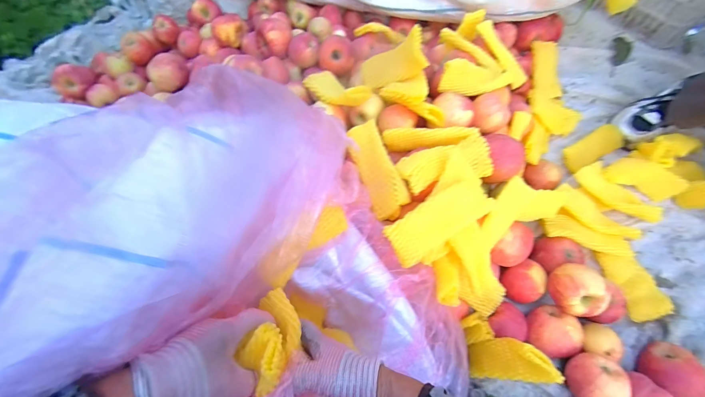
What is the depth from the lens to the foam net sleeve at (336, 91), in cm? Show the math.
Opposite edges: (304, 78), (365, 102)
Real size across the line of sight ≈ 12.5 cm
Apparent size = √((365 − 304)² + (102 − 78)²) = 66 px
Focal length ≈ 300 px
Distance from the camera = focal length × real size ÷ apparent size = 300 × 12.5 ÷ 66 = 56.8 cm
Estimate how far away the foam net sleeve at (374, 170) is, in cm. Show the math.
Opposite edges: (357, 125), (396, 218)
Real size across the line of sight ≈ 15.8 cm
Apparent size = √((396 − 357)² + (218 − 125)²) = 101 px
Distance from the camera = focal length × real size ÷ apparent size = 300 × 15.8 ÷ 101 = 46.9 cm
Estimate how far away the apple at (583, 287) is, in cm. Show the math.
Opposite edges: (547, 290), (610, 290)
Real size across the line of sight ≈ 10.3 cm
Apparent size = 610 − 547 = 63 px
Distance from the camera = focal length × real size ÷ apparent size = 300 × 10.3 ÷ 63 = 49.0 cm
